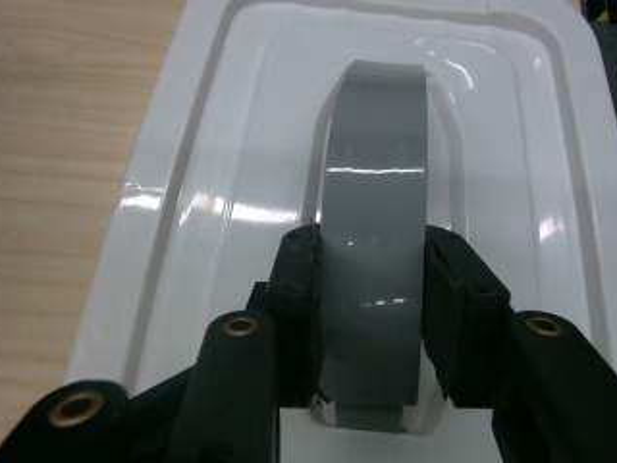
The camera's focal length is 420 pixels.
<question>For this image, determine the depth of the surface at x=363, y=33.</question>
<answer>about 171 mm</answer>
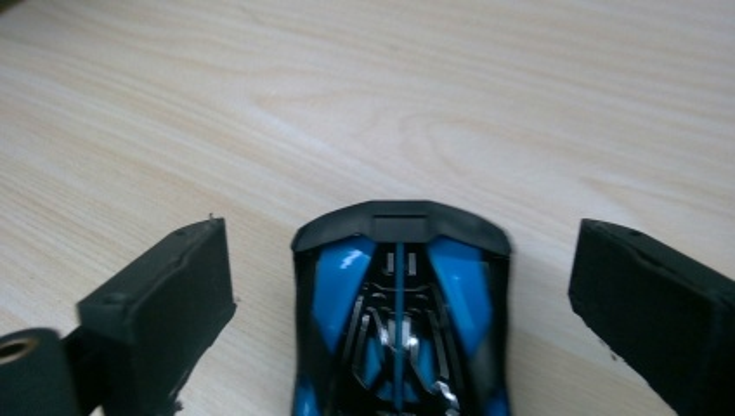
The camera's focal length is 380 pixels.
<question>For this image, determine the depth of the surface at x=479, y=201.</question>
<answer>about 156 mm</answer>
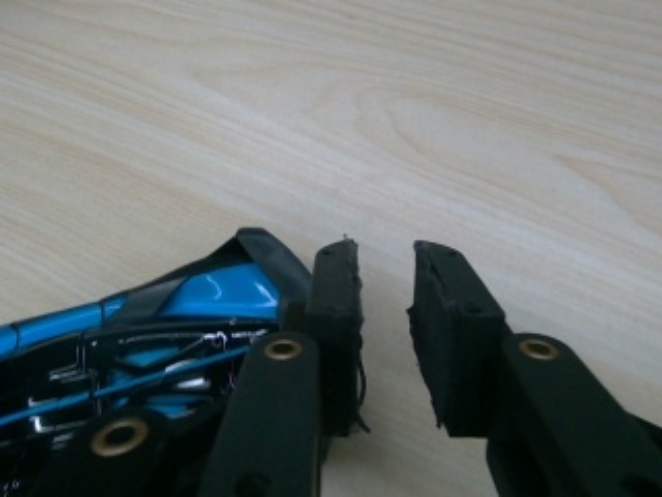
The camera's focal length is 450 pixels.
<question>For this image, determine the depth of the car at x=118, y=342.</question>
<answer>about 105 mm</answer>
